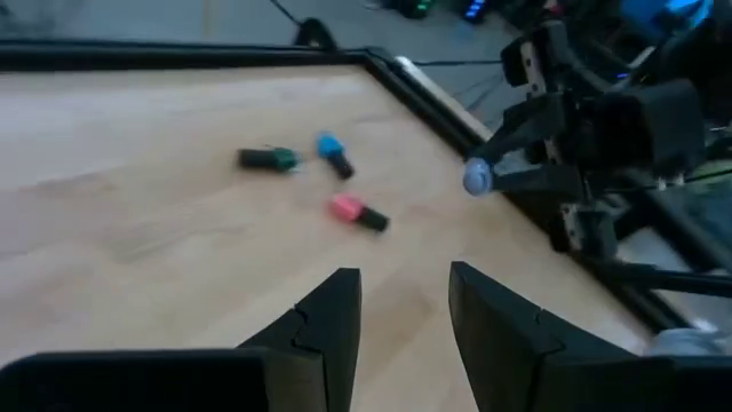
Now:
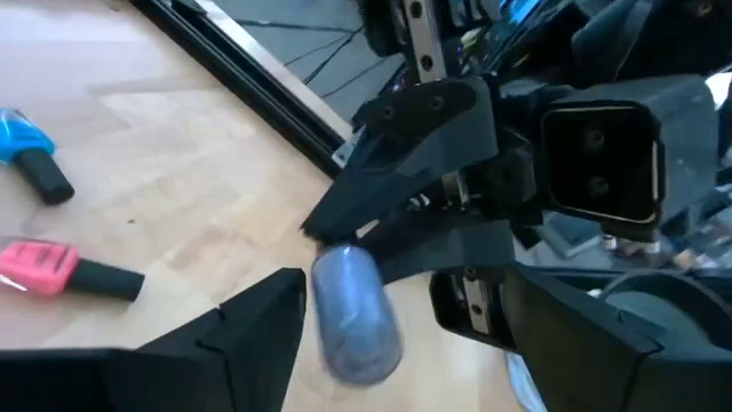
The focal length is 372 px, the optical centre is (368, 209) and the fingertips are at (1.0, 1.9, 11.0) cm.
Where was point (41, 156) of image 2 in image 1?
[340, 154]
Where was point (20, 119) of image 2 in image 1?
[330, 135]
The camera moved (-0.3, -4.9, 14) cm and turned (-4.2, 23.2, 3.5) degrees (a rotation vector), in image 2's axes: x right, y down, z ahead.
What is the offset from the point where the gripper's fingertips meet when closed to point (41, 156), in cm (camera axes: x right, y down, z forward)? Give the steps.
Same point in image 1: (340, 154)
Lens distortion: small
With the camera's turn undone = (340, 154) rotated by (4.2, -23.2, -3.5) degrees = (168, 124)
Shift in x = 168 - 41 = 127 px
Pixels from centre = 168 - 368 = -200 px
Depth = (focal length * move right - pixels from centre * move ahead) / shift = (372 * (-0.3) - (-200) * 14) / 127 = (-111.6 - (-2800)) / 127 = 2688.4 / 127 = 21.2 cm
Right of the camera: about -18.9 cm
Down from the camera: about -3.1 cm
From the fingertips = (right, down, depth) - fingertips = (-18.9, -3.1, 21.2) - (1.0, 1.9, 11.0) = (-19.9, -5.0, 10.2) cm
Would closing now pinch that exact spot? no
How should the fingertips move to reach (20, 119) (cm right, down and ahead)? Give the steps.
Same point in image 1: (330, 135)
Lens distortion: small
With the camera's turn undone = (330, 135) rotated by (4.2, -23.2, -3.5) degrees = (153, 101)
Shift in x = 153 - 20 = 133 px
Pixels from centre = 153 - 368 = -215 px
Depth = (focal length * move right - pixels from centre * move ahead) / shift = (372 * (-0.3) - (-215) * 14) / 133 = (-111.6 - (-3010)) / 133 = 2898.4 / 133 = 21.8 cm
Right of the camera: about -20.7 cm
Down from the camera: about -5.4 cm
From the fingertips = (right, down, depth) - fingertips = (-20.7, -5.4, 21.8) - (1.0, 1.9, 11.0) = (-21.7, -7.3, 10.8) cm
Would closing now pinch that exact spot? no
